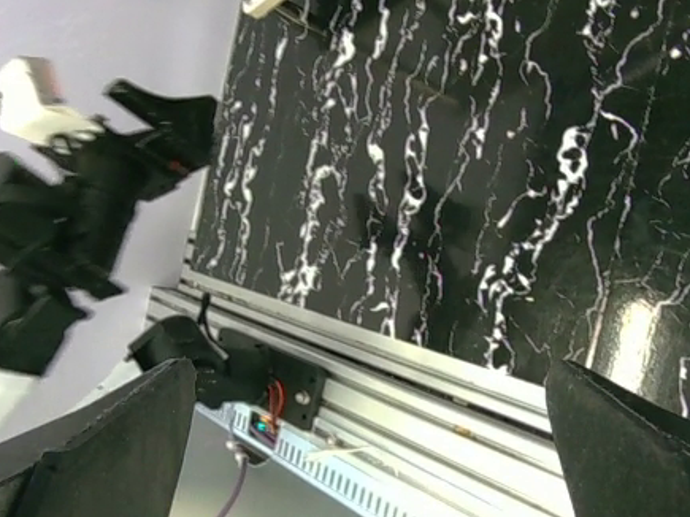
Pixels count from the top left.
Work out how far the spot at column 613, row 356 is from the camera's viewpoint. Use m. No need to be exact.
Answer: 0.43 m
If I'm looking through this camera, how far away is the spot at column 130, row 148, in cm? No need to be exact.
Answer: 52 cm
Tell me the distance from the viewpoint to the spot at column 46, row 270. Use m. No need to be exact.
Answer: 0.48 m
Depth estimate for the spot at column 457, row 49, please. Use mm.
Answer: 580 mm
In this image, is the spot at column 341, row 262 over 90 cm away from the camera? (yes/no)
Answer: no
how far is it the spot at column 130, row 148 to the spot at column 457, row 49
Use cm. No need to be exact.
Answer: 30 cm
